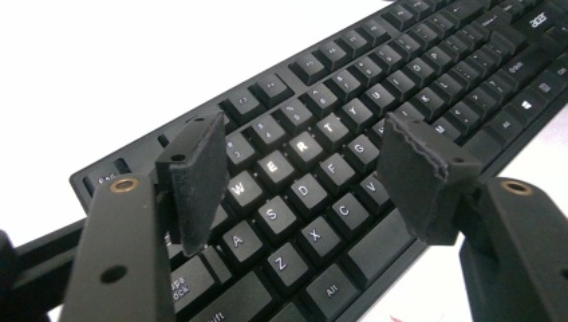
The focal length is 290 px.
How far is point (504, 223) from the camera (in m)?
0.060
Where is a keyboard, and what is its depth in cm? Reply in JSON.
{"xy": [454, 63], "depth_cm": 19.2}
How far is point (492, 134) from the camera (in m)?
0.167
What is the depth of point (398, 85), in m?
0.173
